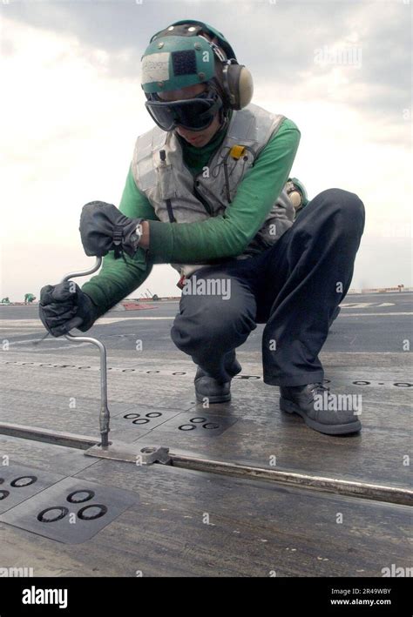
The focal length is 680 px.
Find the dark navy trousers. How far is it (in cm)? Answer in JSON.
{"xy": [277, 295], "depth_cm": 207.7}
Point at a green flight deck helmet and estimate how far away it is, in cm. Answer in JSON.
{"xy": [190, 69], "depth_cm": 174.0}
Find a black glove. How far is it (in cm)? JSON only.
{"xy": [107, 230], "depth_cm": 167.6}
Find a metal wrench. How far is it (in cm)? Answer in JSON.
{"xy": [103, 361], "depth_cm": 177.8}
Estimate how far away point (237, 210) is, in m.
1.854
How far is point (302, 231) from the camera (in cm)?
192.6
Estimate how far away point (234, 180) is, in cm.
196.7
